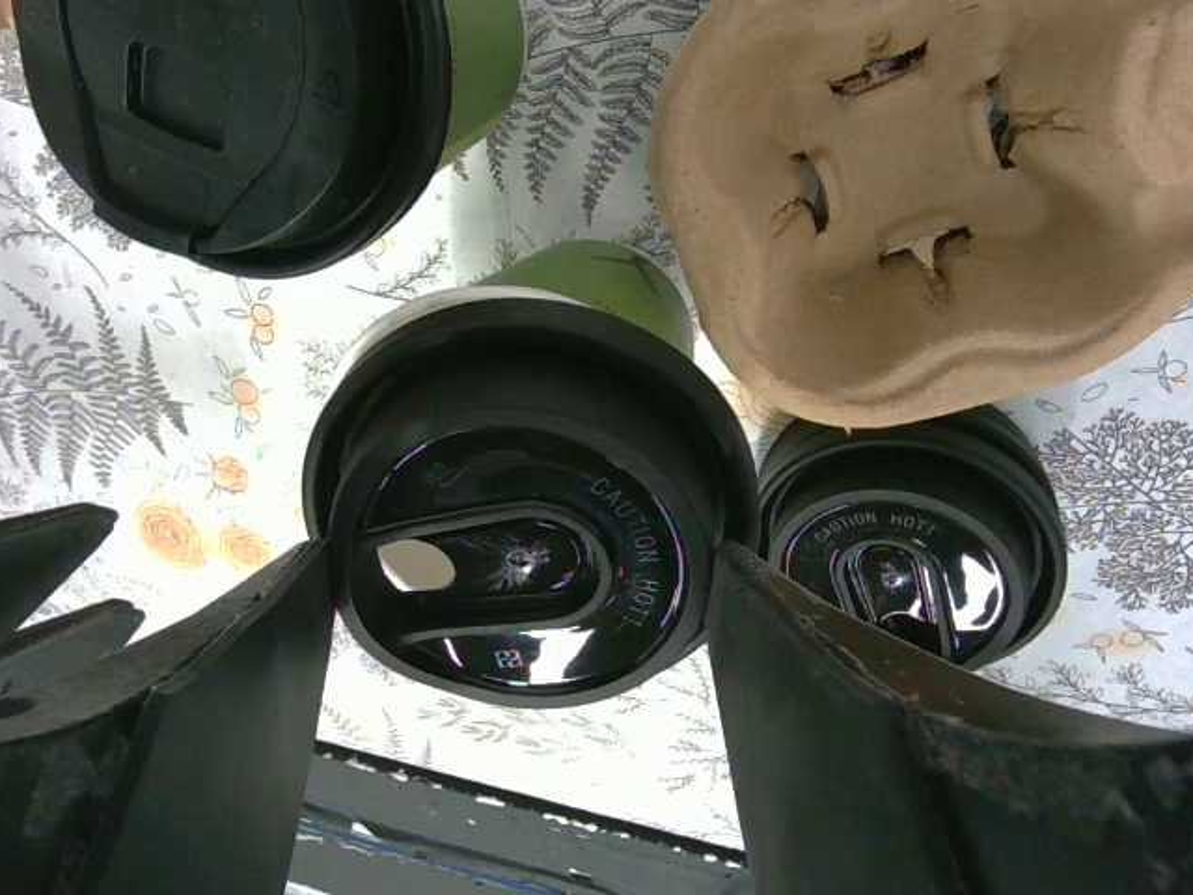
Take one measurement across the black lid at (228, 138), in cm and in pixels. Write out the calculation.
Actual span ≈ 7.7 cm
Endpoints: (49, 138), (444, 138)
Apparent span = 444 − 49 = 395 px
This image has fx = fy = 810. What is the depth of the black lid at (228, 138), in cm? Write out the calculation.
Distance from the camera = focal length × actual span / apparent span = 810 × 7.7 / 395 = 15.8 cm
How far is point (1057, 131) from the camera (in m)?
0.18
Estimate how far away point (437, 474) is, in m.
0.14
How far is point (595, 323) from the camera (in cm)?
13.5
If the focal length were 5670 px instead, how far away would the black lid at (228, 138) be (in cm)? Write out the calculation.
Distance from the camera = focal length × actual span / apparent span = 5670 × 7.7 / 395 = 110.5 cm
